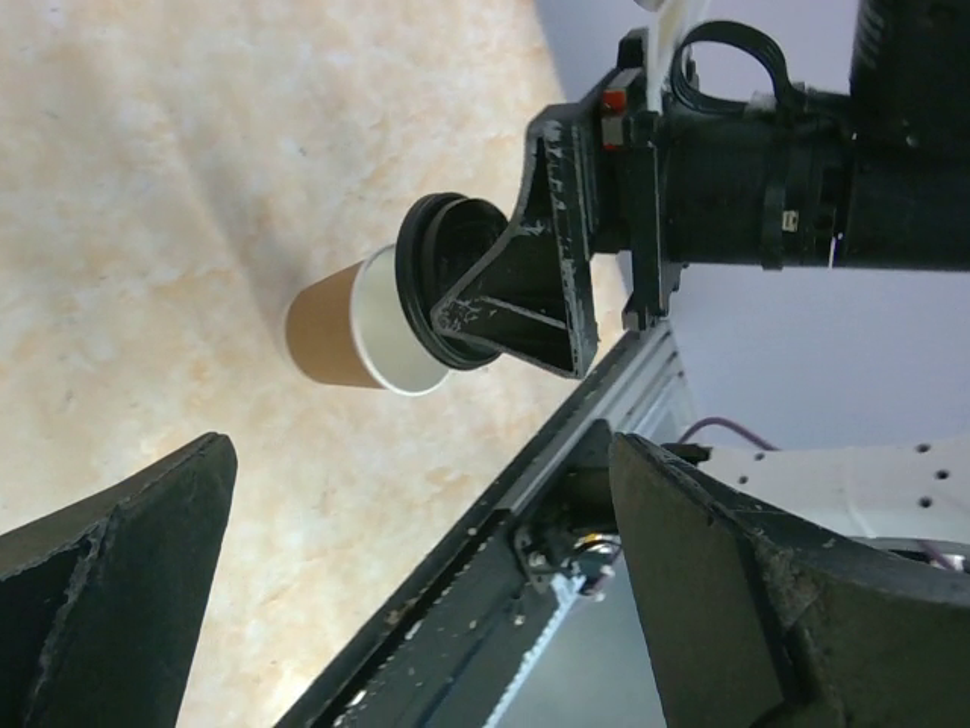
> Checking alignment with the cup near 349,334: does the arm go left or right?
left
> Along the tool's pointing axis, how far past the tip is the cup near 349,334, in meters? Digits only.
0.155
